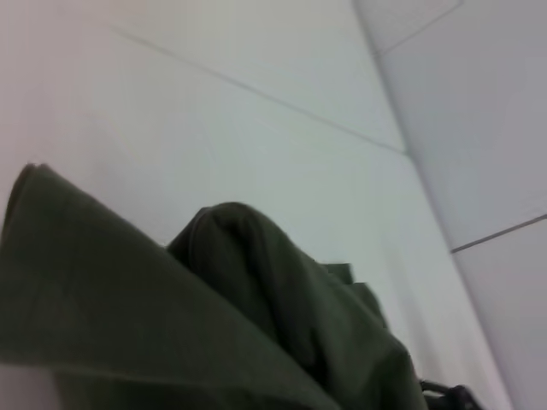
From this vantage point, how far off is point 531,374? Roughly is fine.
around 79 cm
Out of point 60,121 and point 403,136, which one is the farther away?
point 403,136
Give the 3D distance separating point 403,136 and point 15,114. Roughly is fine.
around 72 cm
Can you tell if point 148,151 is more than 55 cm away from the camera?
nope
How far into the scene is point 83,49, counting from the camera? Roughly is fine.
around 36 cm
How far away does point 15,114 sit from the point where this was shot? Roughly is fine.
around 30 cm
